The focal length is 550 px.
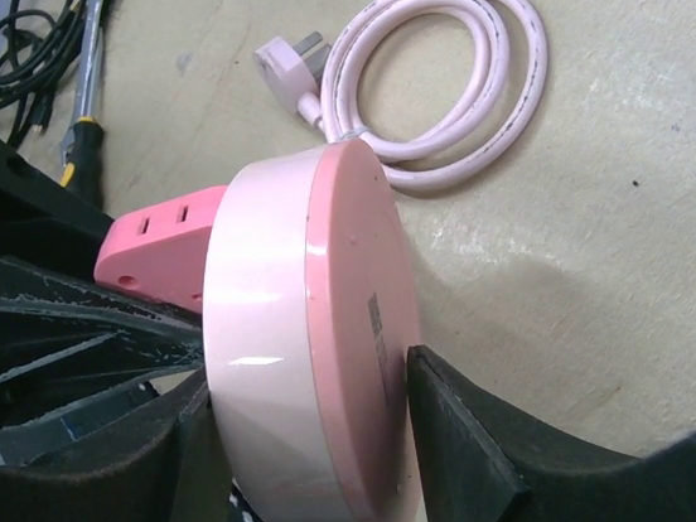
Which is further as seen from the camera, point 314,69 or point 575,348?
point 314,69

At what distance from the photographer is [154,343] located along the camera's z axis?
0.532 ft

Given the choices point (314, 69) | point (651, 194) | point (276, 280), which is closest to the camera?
point (276, 280)

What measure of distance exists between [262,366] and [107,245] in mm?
77

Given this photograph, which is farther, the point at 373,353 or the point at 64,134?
the point at 64,134

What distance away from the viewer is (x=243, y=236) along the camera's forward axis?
4.38 inches

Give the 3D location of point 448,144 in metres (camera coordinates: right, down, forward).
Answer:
(0.042, -0.049, 0.234)

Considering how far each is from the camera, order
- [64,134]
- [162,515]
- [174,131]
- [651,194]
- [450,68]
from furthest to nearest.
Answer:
1. [64,134]
2. [174,131]
3. [450,68]
4. [651,194]
5. [162,515]

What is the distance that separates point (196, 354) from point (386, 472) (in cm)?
7.6

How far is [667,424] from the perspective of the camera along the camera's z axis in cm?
17.3

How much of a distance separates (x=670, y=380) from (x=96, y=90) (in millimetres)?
421

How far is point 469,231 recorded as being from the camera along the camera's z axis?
22.4cm

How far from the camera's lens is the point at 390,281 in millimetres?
140

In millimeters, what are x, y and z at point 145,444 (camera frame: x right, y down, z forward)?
(-29, 26, 77)

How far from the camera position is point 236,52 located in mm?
334

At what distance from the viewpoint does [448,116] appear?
0.236 m

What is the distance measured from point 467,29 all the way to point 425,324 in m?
0.132

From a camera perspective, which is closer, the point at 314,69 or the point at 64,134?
the point at 314,69

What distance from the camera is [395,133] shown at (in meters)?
0.254

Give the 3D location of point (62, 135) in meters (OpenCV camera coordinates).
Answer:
(-0.238, -0.104, 0.446)

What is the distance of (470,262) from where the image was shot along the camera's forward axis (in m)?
0.221

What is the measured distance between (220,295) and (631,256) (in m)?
0.146

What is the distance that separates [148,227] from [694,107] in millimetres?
181
